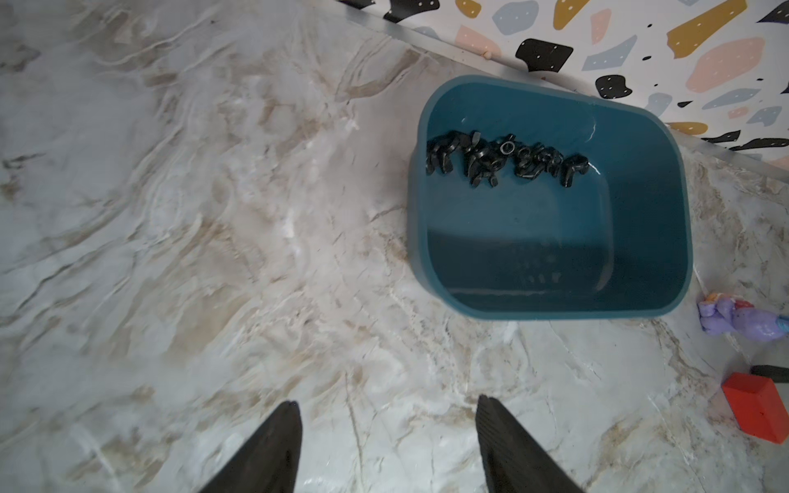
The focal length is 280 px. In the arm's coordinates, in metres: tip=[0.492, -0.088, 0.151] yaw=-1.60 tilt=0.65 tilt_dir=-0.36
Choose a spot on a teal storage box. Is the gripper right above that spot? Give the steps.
Teal storage box: at (522, 250)
Going straight down, the gripper lands at: (349, 347)
Error right in the picture: about 0.165 m
Error up in the picture: about 0.080 m
Picture right, in the arm's axes = (cos(yaw), sin(yaw)) = (cos(-1.60), sin(-1.60)) = (-0.029, -1.000)
Picture up, in the arm's axes = (-sin(yaw), cos(yaw)) = (1.000, -0.029)
Move = error right * picture right + error up * picture up = 0.165 * (-0.029, -1.000) + 0.080 * (1.000, -0.029) = (0.075, -0.167) m
Target = tip + move = (0.492, -0.088) + (0.075, -0.167) = (0.567, -0.255) m
Distance to move = sqrt(0.075^2 + (-0.167)^2) = 0.183 m
Lined up (within 0.02 m)? 0.183 >= 0.02, so no
